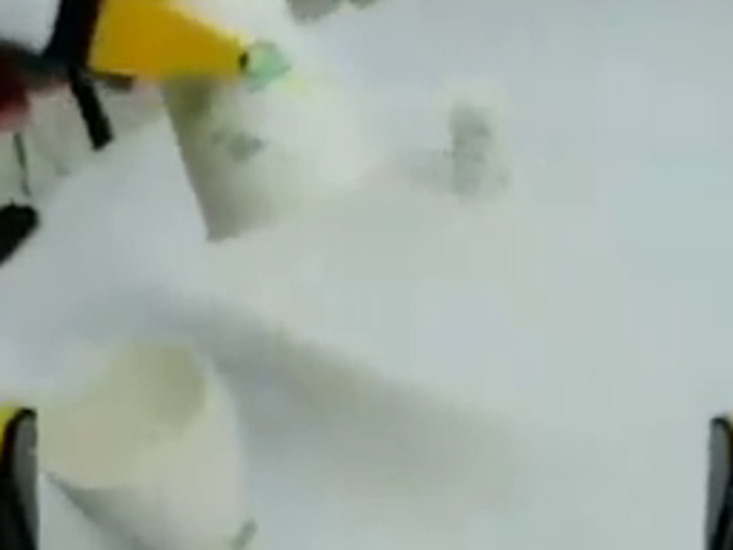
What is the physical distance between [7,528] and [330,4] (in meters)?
4.963

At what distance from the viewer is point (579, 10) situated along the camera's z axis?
0.815 m

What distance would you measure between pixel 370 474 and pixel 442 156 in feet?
1.035

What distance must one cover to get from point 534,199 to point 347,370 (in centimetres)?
20.0

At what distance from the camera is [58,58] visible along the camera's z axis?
17.1cm

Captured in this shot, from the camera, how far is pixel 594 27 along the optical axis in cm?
73.9

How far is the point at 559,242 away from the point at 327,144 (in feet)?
0.820

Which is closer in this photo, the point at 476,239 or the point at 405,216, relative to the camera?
the point at 476,239

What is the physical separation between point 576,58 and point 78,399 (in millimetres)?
646

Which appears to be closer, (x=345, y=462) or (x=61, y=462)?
(x=61, y=462)

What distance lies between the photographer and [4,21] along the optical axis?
6.40 inches

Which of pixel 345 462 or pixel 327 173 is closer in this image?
pixel 327 173

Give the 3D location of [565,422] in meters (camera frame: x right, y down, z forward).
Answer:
(0.096, 0.075, 0.282)

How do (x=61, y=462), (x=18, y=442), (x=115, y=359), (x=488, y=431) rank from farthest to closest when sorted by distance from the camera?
(x=488, y=431) > (x=115, y=359) > (x=61, y=462) > (x=18, y=442)

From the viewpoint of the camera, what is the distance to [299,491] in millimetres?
279

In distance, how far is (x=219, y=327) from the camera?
38.7cm

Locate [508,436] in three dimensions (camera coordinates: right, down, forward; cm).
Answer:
(6.7, 8.0, 28.3)

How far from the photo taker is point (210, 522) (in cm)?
20.4

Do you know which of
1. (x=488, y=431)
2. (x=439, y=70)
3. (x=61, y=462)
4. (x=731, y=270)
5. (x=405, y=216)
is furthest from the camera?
(x=439, y=70)

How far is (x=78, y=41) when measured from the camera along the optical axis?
168 millimetres

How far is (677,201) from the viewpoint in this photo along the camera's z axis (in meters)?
0.401

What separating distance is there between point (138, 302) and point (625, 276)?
1.088ft

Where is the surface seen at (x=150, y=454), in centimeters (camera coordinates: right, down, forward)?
(-6.8, 6.0, 18.2)
